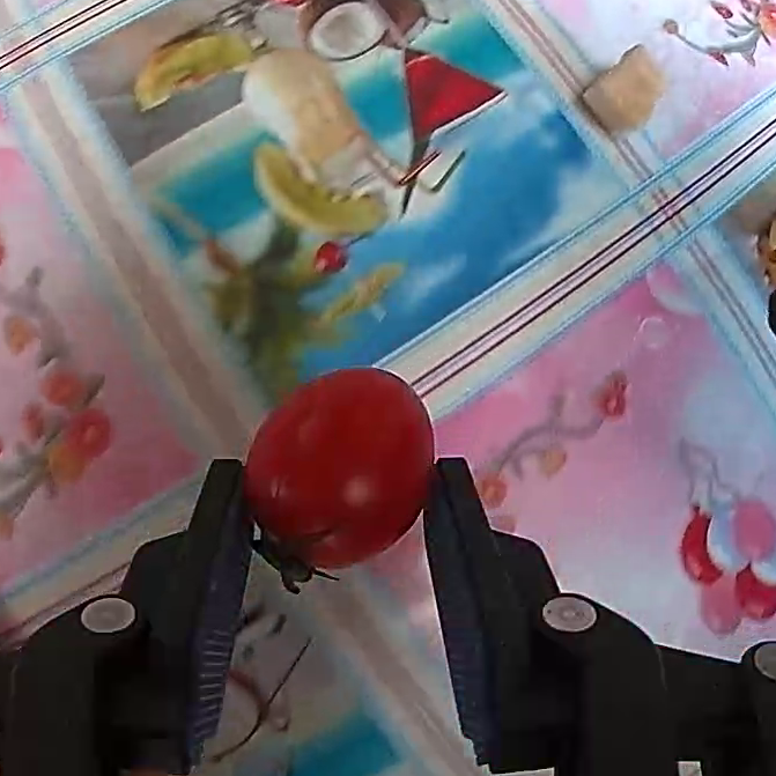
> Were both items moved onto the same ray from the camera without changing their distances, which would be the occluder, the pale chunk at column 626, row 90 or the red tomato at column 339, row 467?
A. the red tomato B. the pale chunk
A.
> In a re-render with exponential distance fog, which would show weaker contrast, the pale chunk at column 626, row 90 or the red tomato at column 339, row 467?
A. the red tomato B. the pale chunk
B.
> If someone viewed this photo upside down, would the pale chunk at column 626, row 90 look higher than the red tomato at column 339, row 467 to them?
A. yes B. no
B.
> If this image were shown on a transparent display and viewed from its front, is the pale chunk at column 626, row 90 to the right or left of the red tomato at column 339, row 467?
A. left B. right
B.
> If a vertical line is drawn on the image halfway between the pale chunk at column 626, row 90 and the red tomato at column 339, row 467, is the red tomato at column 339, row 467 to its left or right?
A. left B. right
A.
